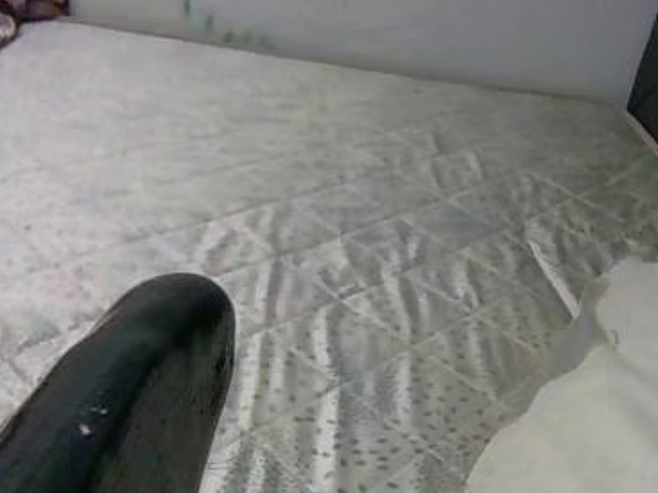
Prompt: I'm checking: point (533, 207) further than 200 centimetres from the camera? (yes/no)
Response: no

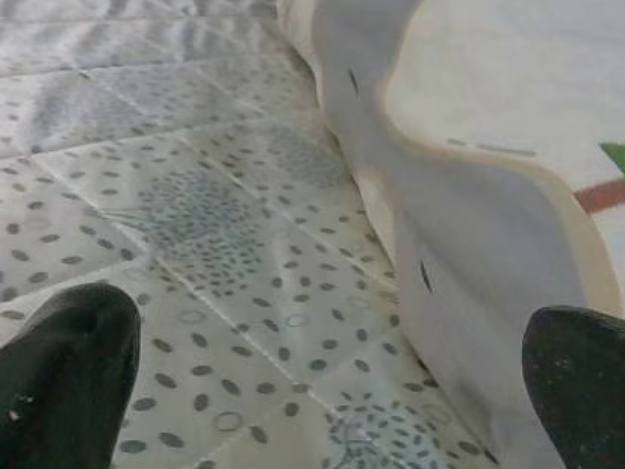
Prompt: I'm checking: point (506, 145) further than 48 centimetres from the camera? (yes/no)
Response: no

